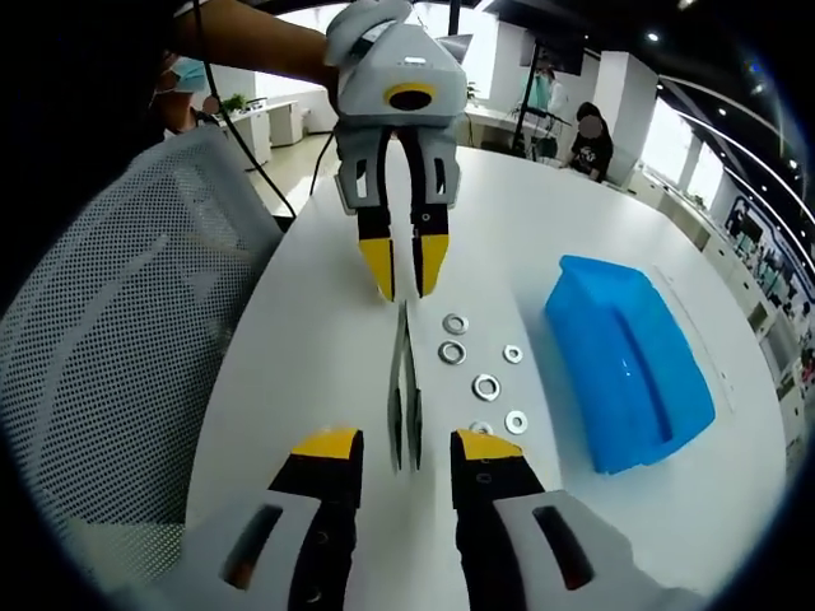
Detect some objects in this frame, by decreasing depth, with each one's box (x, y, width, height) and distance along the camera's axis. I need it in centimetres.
- white cabinet: [267, 102, 36, 44], 278.4 cm
- white cabinet: [222, 109, 49, 60], 210.9 cm
- metal washer: [442, 313, 27, 23], 20.0 cm
- metal washer: [503, 345, 20, 19], 18.6 cm
- metal washer: [438, 340, 28, 25], 18.4 cm
- metal washer: [504, 410, 24, 25], 15.1 cm

